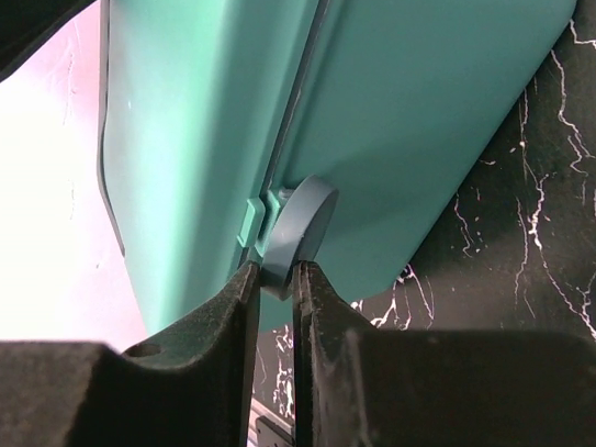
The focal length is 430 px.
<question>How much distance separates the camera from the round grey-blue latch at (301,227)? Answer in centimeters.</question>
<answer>I'd estimate 14.1 cm.</answer>
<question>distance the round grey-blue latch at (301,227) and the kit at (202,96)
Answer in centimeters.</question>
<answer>approx 5.0 cm</answer>
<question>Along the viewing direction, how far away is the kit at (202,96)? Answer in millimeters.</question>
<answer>It's roughly 125 mm from the lens.</answer>
